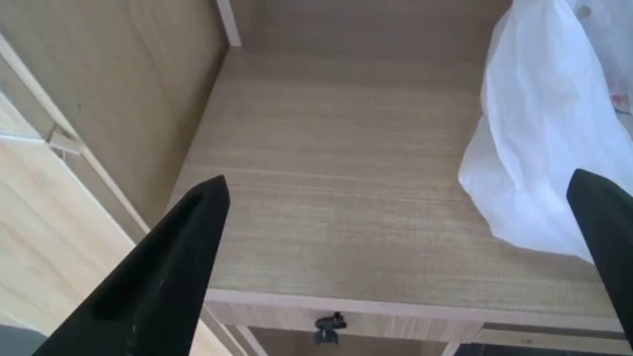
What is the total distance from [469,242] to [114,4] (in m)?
0.372

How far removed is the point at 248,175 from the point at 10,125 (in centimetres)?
19.6

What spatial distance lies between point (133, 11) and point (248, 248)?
0.779ft

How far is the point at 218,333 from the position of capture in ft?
2.437

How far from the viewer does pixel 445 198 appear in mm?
428

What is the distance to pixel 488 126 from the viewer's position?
41.9 centimetres

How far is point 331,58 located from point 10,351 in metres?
1.141

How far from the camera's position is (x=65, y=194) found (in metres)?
0.420

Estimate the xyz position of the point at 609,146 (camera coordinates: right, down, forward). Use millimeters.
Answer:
(229, -25, 330)

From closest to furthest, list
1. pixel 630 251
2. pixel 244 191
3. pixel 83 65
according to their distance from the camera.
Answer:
pixel 630 251
pixel 83 65
pixel 244 191

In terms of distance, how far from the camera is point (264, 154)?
47.6cm

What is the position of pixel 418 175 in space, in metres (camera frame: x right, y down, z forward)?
(0.105, -0.002, 0.447)

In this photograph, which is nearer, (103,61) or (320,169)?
(103,61)

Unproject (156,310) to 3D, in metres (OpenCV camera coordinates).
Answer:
(-0.030, 0.026, 0.087)

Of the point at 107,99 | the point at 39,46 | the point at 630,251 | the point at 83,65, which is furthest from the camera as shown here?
the point at 107,99

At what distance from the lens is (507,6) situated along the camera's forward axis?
61.5cm

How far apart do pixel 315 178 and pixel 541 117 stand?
8.51 inches

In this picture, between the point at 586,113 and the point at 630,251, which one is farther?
the point at 586,113

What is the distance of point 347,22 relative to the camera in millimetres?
610

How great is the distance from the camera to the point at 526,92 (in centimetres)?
37.6

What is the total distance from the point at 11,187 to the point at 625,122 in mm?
626

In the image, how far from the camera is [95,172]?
40.8 centimetres

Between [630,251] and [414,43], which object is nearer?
[630,251]
